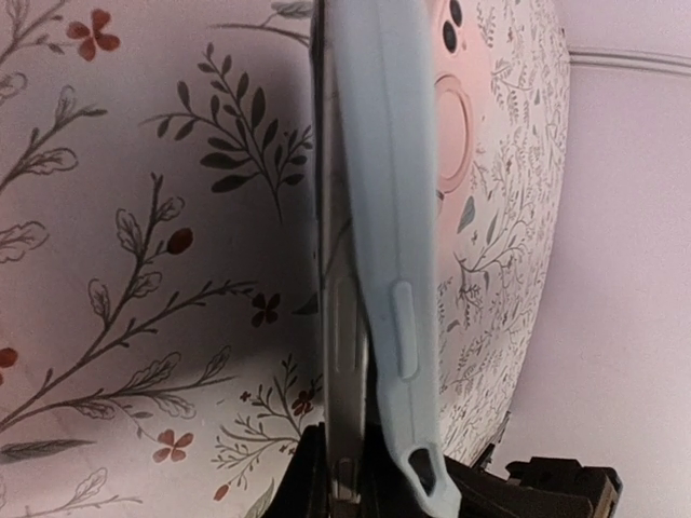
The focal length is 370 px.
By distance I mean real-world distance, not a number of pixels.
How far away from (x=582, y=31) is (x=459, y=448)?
0.68m

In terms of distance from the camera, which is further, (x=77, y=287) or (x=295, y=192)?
(x=295, y=192)

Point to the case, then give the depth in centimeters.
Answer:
[391,216], 4.5 centimeters

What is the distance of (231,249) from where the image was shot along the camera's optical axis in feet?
0.34

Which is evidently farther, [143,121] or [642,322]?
[642,322]

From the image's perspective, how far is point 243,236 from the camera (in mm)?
104

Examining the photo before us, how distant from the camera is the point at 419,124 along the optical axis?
4.2cm

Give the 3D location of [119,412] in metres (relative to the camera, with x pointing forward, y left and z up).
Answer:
(0.081, 0.061, -0.043)

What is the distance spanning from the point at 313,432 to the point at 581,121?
72.0cm

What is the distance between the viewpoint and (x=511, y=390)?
566 millimetres

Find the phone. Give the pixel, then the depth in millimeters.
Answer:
[343, 324], 55 millimeters

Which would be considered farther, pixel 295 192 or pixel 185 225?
pixel 295 192

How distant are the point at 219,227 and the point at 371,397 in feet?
0.20

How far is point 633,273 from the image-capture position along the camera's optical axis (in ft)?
1.68

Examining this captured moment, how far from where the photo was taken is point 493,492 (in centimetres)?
9.2

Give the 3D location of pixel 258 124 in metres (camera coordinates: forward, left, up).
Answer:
(0.099, 0.024, 0.037)

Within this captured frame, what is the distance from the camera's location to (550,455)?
595mm

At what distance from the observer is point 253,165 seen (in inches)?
3.98

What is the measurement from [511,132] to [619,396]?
1.894 feet
